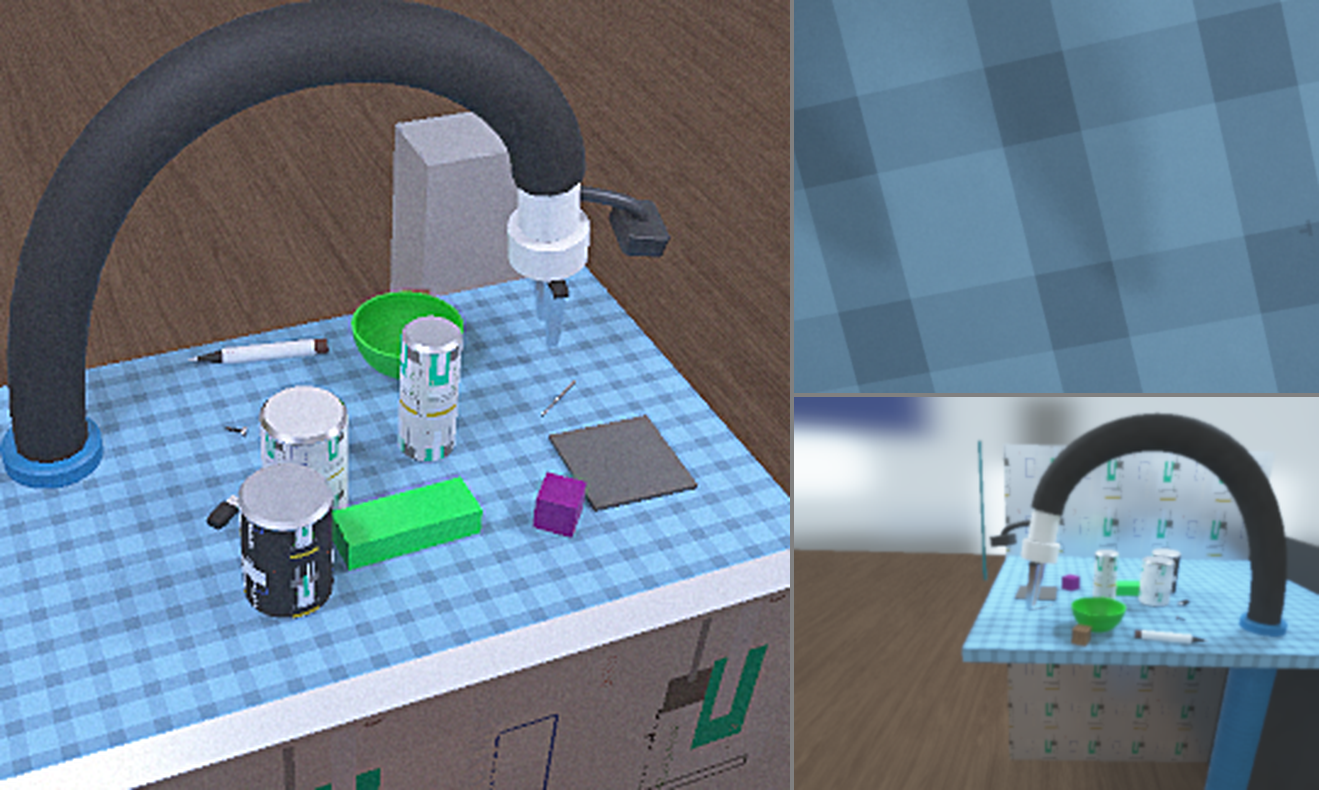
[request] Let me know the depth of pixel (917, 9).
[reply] Maybe 0.155 metres.
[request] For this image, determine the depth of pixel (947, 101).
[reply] I'd say 0.157 metres.
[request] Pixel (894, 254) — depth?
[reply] Looks like 0.165 metres.
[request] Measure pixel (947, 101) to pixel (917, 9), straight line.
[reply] 0.015 metres or so.
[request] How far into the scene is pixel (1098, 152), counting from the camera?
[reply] Pixel (1098, 152) sits about 0.154 metres away.
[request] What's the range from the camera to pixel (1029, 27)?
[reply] The depth is 0.152 metres.
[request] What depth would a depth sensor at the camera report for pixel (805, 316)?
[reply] Roughly 0.171 metres from the viewpoint.
